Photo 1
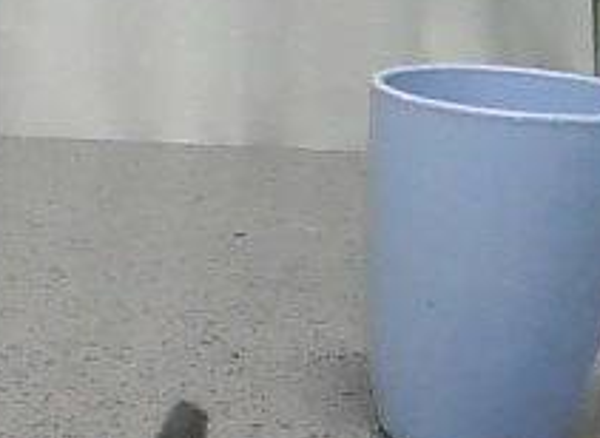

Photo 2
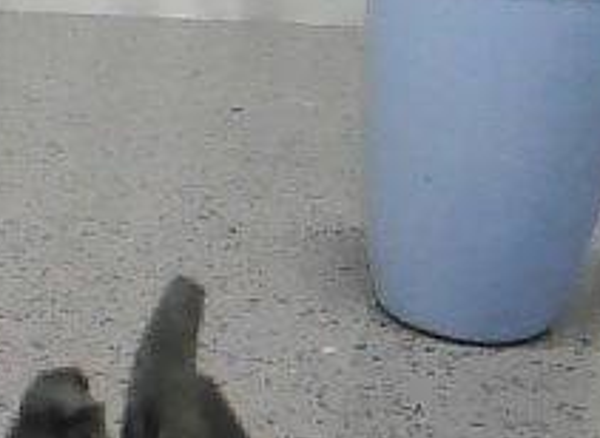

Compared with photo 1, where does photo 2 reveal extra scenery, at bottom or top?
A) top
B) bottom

B

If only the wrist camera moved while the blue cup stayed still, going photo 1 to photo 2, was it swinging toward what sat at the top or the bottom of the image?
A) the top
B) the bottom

B

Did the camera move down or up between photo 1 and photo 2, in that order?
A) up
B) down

B

